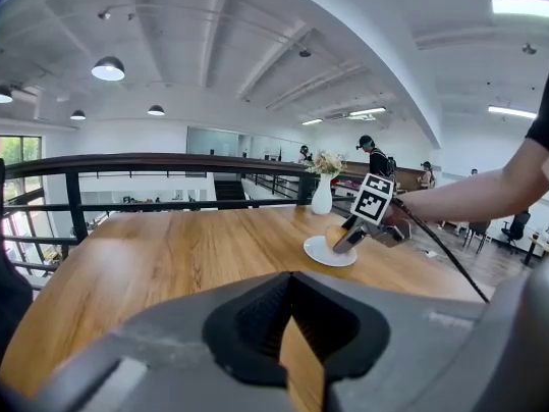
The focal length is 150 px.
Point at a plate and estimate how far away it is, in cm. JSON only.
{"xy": [315, 247], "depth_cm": 43.1}
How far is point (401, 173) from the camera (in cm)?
384.6
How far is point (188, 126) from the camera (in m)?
4.915
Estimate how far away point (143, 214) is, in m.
0.463
